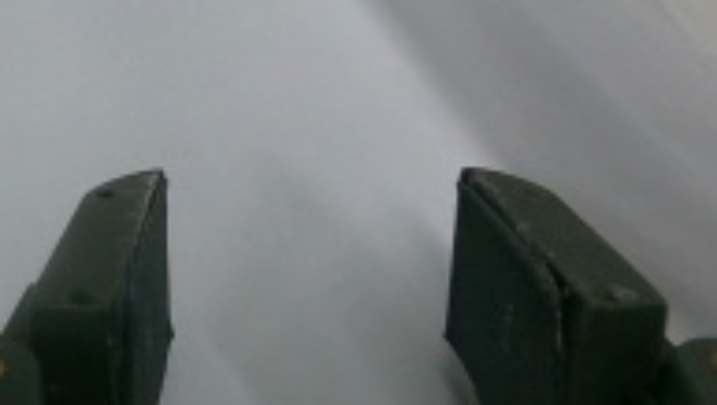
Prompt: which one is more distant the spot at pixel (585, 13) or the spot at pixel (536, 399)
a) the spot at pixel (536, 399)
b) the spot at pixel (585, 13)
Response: b)

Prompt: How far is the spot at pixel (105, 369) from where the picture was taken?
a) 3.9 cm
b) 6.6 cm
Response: b)

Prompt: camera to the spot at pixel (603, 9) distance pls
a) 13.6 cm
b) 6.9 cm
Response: a)

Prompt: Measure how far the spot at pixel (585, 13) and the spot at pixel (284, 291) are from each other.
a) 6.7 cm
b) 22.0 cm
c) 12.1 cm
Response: a)

